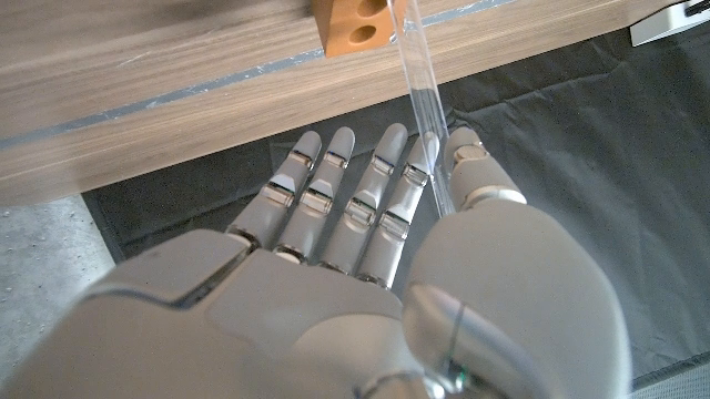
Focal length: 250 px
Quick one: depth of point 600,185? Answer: 59.1 centimetres
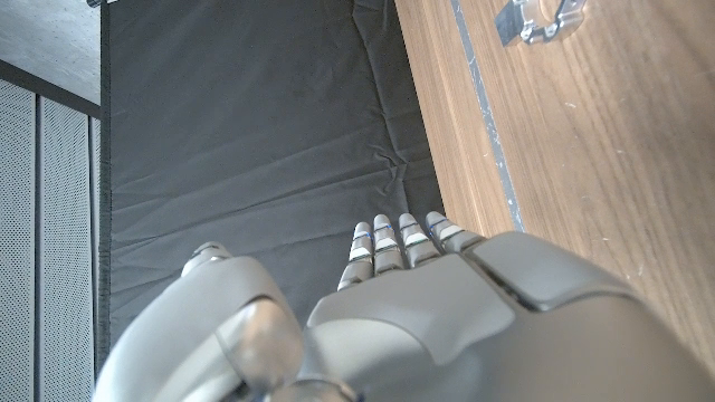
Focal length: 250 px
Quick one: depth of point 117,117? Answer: 70.7 centimetres
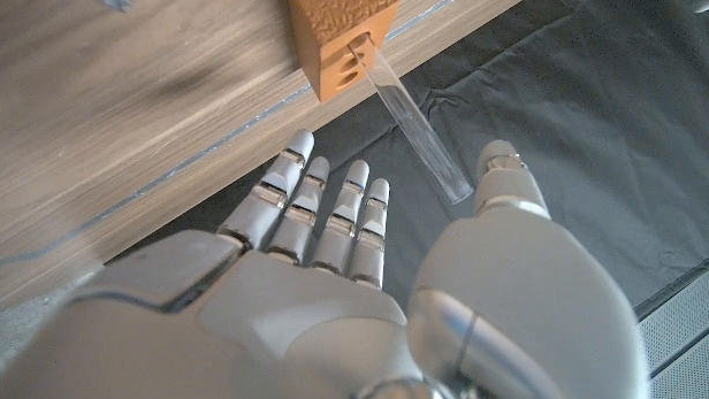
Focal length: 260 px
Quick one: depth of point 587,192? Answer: 65.2 centimetres
